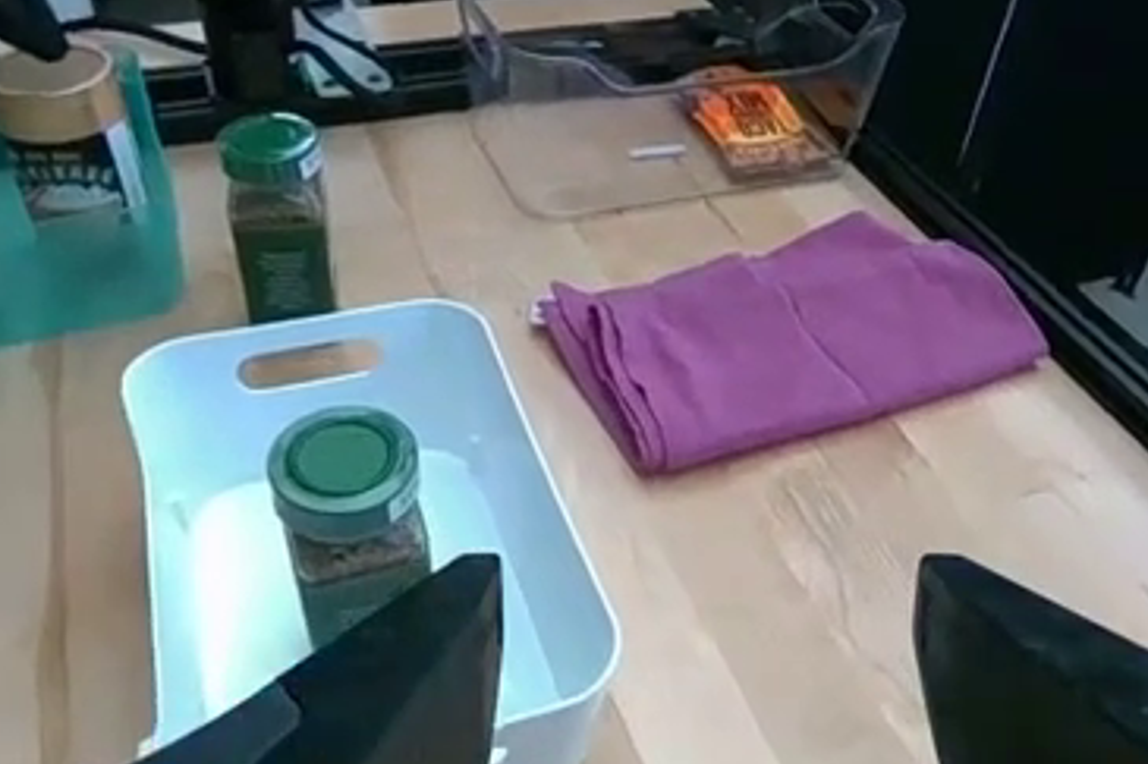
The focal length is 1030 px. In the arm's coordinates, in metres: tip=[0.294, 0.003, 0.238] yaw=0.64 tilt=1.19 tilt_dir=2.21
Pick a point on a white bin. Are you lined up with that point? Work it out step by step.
White bin: at (231, 639)
Spot straight below the gripper: below the image
Gap right in the image ≈ -0.151 m
Gap up in the image ≈ 0.160 m
Image right, in the arm's axes = (cos(yaw), sin(yaw)) = (cos(0.64), sin(0.64)) = (0.802, 0.597)
Image up, in the arm's axes = (-sin(yaw), cos(yaw)) = (-0.597, 0.802)
Move = gap right · image right + gap up · image up = -0.151 · (0.802, 0.597) + 0.160 · (-0.597, 0.802) = (-0.217, 0.038) m
Target = tip + move = (0.294, 0.003) + (-0.217, 0.038) = (0.077, 0.041) m
Distance to move = √((-0.217)² + 0.038²) = 0.220 m
Lined up (within 0.02 m)? 0.220 ≥ 0.02, so no
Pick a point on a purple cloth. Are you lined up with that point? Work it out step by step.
Purple cloth: at (753, 350)
Spot straight below the gripper: below the image
Gap right in the image ≈ 0.063 m
Gap up in the image ≈ 0.334 m
Image right, in the arm's axes = (cos(yaw), sin(yaw)) = (cos(0.64), sin(0.64)) = (0.802, 0.597)
Image up, in the arm's axes = (-sin(yaw), cos(yaw)) = (-0.597, 0.802)
Move = gap right · image right + gap up · image up = 0.063 · (0.802, 0.597) + 0.334 · (-0.597, 0.802) = (-0.149, 0.305) m
Target = tip + move = (0.294, 0.003) + (-0.149, 0.305) = (0.145, 0.308) m
Distance to move = √((-0.149)² + 0.305²) = 0.339 m
Lined up (within 0.02 m)? 0.339 ≥ 0.02, so no
